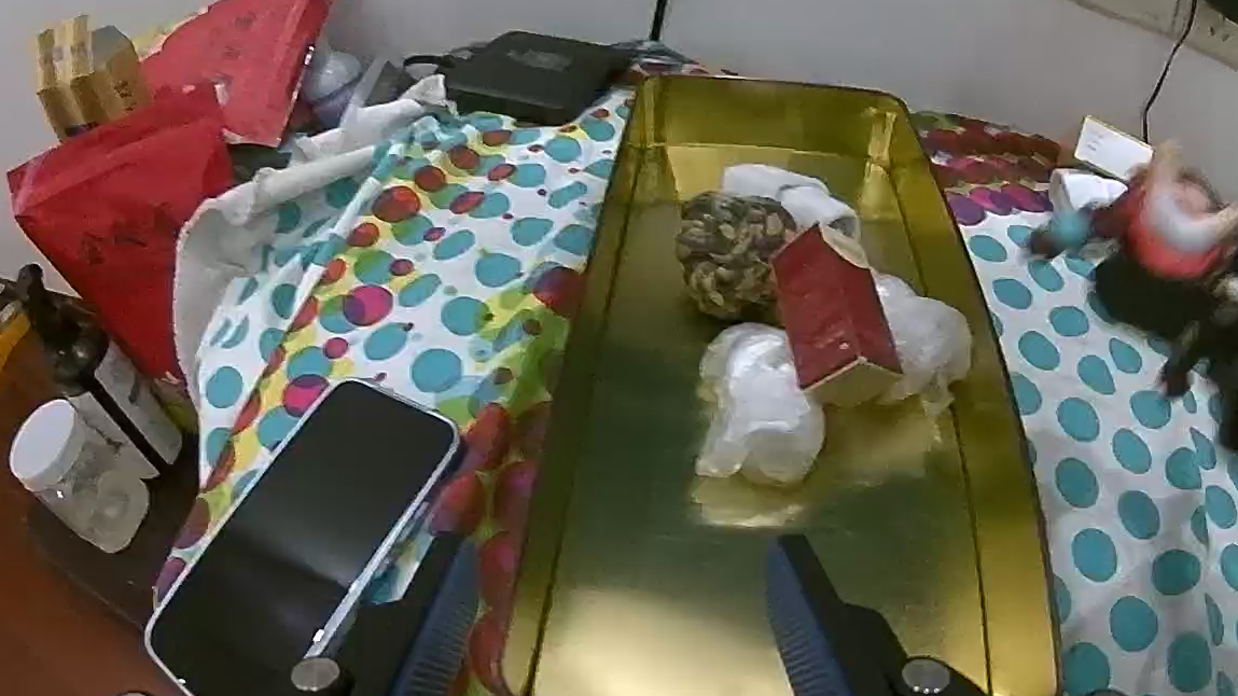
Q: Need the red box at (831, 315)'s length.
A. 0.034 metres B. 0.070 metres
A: B. 0.070 metres
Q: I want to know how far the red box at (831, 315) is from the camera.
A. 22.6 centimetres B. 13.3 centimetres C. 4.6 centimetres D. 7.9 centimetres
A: A. 22.6 centimetres
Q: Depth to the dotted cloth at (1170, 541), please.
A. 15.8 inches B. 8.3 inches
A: B. 8.3 inches
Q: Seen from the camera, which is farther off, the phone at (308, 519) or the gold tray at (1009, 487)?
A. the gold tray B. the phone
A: B. the phone
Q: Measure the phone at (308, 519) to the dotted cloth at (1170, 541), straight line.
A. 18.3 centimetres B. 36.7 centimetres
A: B. 36.7 centimetres
